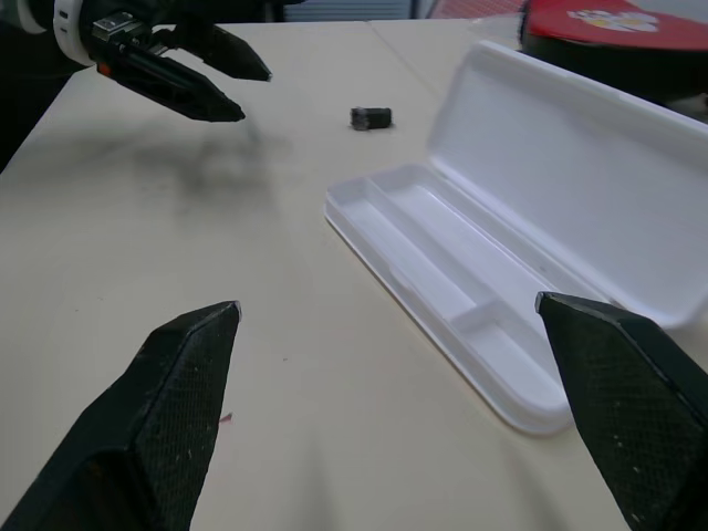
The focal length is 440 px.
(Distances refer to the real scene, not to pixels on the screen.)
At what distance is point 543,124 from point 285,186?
173mm

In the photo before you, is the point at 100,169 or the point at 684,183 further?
the point at 100,169

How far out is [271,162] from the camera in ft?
1.115

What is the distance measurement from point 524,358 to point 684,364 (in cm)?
15.8

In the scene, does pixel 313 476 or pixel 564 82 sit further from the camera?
pixel 564 82

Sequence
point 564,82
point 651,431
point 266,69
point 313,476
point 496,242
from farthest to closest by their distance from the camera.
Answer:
point 266,69 → point 496,242 → point 564,82 → point 313,476 → point 651,431

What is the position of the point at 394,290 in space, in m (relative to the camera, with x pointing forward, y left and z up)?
(0.243, -0.026, -0.014)

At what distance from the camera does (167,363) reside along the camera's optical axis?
0.068 metres

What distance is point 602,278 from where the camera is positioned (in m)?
0.231

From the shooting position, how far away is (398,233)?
284 millimetres

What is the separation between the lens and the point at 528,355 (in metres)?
0.216

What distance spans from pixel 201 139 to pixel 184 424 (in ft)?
1.090

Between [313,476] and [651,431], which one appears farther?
[313,476]

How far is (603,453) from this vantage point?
77 millimetres

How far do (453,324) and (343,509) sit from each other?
0.350ft

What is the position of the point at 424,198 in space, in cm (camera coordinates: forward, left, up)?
(31.4, -5.4, 4.8)

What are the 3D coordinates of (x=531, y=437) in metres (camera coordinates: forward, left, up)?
(0.185, -0.078, -0.074)

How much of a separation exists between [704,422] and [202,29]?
0.388 meters

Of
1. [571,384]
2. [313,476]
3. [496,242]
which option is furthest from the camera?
[496,242]

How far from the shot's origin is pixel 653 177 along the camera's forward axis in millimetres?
204

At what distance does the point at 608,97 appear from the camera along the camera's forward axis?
21.2 cm

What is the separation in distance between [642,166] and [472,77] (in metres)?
0.123

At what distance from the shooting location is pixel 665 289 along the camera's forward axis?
0.680 feet
